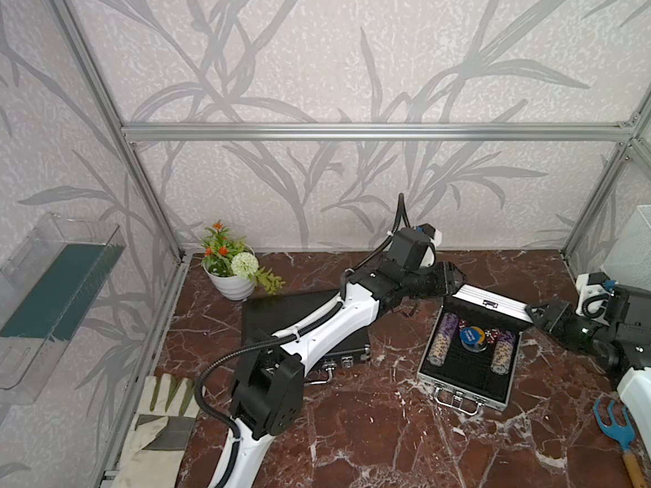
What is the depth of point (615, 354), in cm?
58.8
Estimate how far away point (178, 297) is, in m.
1.134
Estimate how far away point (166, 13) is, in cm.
78.8
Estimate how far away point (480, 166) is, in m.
1.063
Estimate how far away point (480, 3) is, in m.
0.785
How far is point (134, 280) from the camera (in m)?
1.061
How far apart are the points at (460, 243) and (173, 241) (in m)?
0.861
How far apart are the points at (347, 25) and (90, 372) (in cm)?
89.8
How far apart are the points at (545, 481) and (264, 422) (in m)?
0.609
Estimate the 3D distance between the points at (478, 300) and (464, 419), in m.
0.270
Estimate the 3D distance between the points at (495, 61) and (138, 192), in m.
0.906
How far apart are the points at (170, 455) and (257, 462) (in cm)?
34.5
